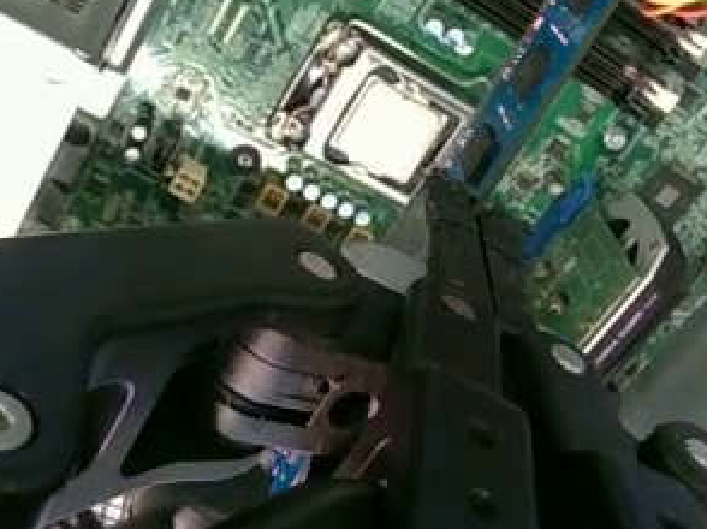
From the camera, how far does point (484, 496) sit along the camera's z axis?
84mm

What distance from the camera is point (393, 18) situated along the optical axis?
1.074 ft

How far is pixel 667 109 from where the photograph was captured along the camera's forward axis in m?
0.328

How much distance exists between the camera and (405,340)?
114mm

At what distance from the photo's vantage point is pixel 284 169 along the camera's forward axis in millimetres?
353

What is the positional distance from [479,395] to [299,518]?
0.089 ft

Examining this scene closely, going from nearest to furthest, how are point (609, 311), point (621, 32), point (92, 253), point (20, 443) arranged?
point (20, 443) → point (92, 253) → point (609, 311) → point (621, 32)

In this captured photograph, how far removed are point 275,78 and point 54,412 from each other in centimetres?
27.2

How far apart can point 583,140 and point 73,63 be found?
0.711 feet

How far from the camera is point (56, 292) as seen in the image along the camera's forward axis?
0.293 feet

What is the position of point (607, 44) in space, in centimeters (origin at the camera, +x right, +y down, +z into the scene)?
(8.7, -7.6, 33.0)

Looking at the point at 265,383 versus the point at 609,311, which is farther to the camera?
the point at 609,311

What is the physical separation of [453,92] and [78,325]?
10.51 inches

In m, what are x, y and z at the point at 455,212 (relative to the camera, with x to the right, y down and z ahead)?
(0.018, -0.009, 0.165)

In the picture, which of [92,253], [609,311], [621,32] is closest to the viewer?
[92,253]

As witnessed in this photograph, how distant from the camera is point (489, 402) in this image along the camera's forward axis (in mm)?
99

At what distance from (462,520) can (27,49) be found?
14.1 centimetres

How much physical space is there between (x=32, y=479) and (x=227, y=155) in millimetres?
287

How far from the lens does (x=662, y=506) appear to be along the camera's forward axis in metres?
0.093

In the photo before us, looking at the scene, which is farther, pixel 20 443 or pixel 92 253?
pixel 92 253

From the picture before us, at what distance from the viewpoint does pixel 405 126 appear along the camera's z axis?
1.119ft

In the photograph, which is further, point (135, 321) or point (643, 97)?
point (643, 97)

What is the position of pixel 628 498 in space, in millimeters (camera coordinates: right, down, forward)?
(27, 23, 92)
